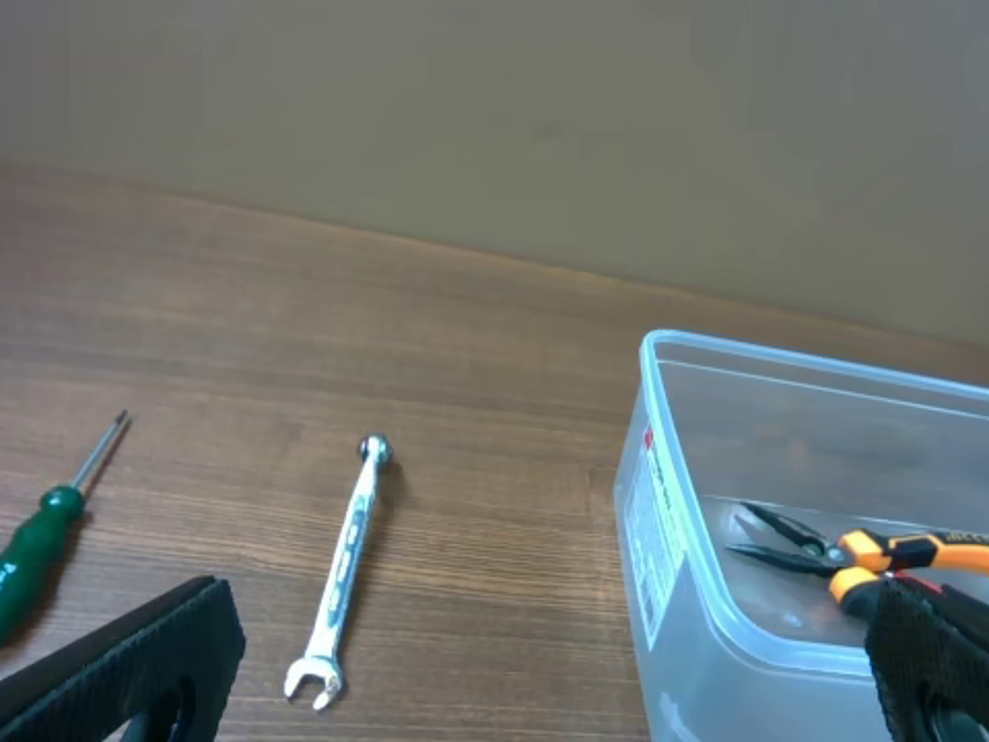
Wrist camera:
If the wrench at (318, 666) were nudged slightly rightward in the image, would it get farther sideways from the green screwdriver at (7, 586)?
yes
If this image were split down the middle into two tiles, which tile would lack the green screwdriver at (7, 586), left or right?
right
